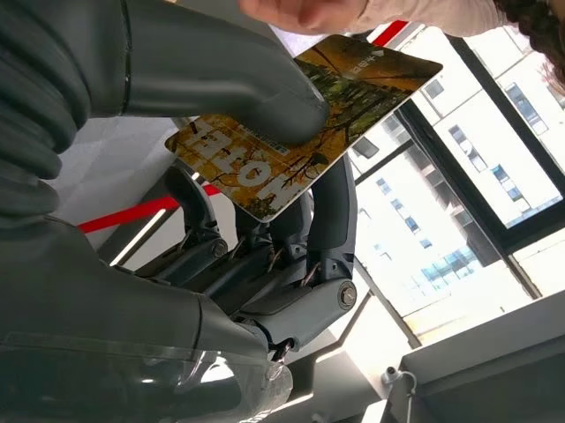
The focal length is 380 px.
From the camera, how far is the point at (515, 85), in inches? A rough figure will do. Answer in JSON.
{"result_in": 115}
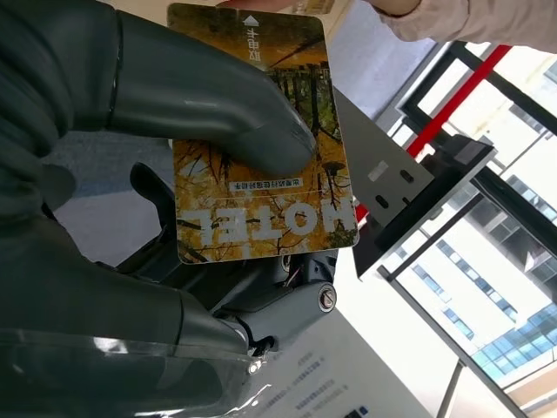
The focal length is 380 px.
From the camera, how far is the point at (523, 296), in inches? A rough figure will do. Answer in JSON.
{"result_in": 130}
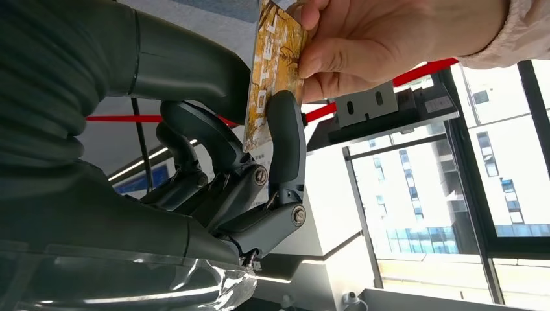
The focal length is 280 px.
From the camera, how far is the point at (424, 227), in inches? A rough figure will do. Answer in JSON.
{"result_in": 136}
